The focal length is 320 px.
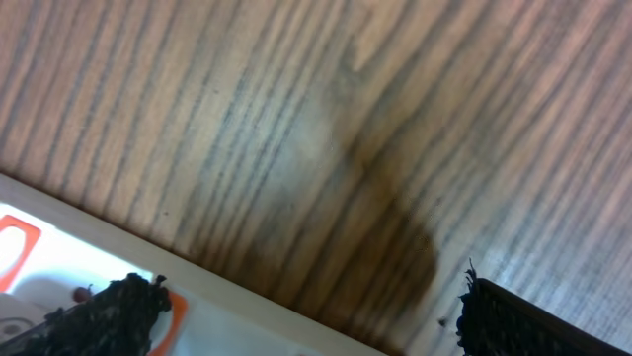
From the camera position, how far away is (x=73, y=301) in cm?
9.9

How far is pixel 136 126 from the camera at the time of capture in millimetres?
119

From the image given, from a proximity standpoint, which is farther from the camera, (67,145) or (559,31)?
(67,145)

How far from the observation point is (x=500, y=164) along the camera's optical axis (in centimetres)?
10.7

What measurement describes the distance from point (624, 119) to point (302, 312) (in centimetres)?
12.6

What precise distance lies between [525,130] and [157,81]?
0.129 meters

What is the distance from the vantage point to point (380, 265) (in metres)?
0.114

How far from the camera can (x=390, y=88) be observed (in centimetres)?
10.8

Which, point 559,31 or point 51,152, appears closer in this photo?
point 559,31

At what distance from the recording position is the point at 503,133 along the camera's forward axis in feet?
0.348

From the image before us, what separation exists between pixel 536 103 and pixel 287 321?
11.0 centimetres

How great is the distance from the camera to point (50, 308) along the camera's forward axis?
3.83 inches

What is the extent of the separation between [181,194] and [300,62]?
65 mm

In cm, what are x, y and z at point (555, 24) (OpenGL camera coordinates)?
(7.8, 4.9, -10.2)

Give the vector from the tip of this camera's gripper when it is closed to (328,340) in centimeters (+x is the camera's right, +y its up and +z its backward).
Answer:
(0.5, -2.0, -1.2)

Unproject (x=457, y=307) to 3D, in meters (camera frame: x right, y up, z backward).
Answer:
(0.051, -0.046, -0.112)

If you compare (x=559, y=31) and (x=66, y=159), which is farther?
(x=66, y=159)

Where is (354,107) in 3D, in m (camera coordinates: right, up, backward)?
(0.014, 0.024, -0.110)

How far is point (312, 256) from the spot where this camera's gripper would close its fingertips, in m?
0.022

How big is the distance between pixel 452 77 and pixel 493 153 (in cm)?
2.9

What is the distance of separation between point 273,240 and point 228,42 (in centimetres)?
7.3

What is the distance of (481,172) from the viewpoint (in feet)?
0.353

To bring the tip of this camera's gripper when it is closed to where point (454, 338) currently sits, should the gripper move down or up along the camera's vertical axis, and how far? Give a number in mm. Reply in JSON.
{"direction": "down", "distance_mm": 23}

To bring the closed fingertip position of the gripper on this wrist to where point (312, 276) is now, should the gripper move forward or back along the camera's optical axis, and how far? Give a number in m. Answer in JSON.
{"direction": "forward", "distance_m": 0.022}

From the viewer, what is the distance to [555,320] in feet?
0.222
